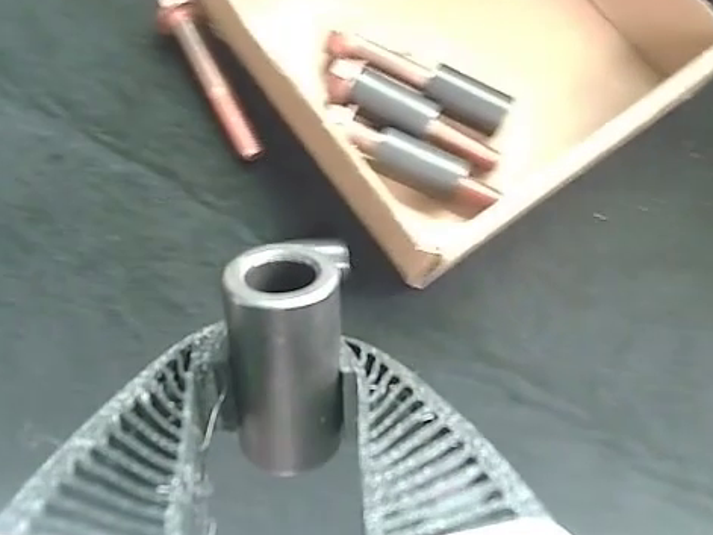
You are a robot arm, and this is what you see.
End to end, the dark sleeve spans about 4.3cm.
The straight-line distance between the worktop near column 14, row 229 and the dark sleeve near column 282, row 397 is 19.7cm.
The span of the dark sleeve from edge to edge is 2.0cm.
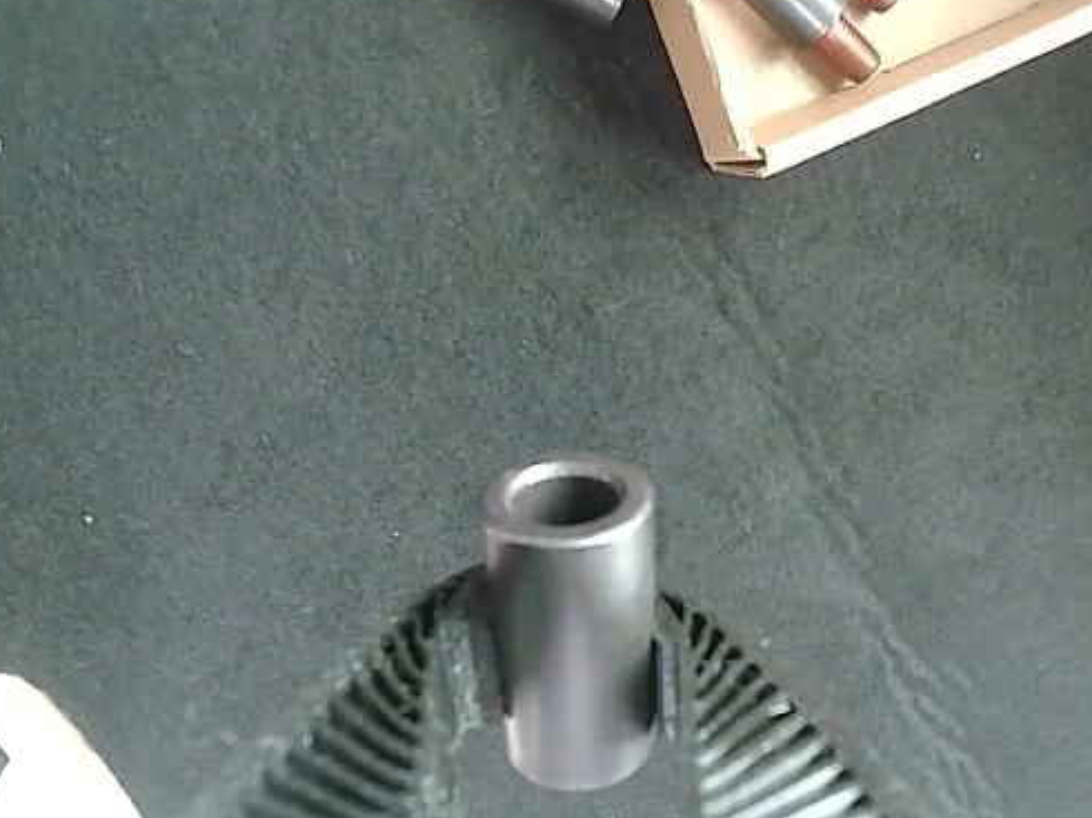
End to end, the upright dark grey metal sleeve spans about 4.2cm.
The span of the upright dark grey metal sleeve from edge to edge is 2.0cm.
